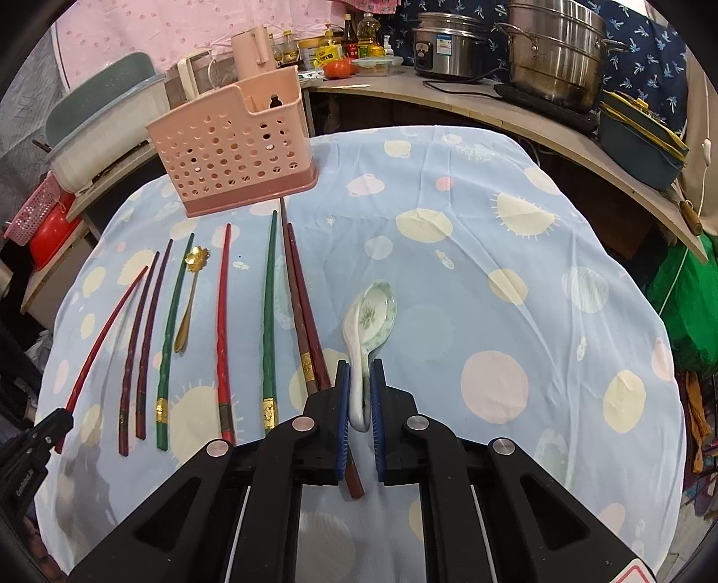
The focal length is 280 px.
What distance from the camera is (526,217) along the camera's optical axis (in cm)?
22.9

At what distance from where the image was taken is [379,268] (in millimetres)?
217

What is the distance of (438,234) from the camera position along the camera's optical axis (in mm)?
231

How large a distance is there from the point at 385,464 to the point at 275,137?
0.979 ft

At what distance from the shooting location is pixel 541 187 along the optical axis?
9.81 inches

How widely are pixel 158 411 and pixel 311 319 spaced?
14.1 cm

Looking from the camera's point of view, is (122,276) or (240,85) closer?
(240,85)

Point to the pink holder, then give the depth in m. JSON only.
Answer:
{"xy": [234, 153], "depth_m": 0.250}

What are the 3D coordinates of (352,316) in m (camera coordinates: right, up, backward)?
(-0.004, -0.008, -0.144)

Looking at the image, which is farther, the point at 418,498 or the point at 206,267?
the point at 206,267

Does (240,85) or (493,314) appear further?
(240,85)

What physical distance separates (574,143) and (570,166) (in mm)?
75

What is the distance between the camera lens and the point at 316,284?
215mm

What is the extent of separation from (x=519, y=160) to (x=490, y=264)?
0.194 metres

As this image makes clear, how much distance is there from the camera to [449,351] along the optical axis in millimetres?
170

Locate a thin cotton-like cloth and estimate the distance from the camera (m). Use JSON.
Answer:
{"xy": [516, 278], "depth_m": 0.196}

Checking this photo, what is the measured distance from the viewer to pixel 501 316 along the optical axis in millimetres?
179

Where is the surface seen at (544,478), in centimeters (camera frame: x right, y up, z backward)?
(4.4, -4.2, -4.6)

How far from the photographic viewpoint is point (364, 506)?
12.0 centimetres

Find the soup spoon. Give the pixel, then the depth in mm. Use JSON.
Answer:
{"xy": [370, 323], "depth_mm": 150}

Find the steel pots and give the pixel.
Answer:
(552, 50)
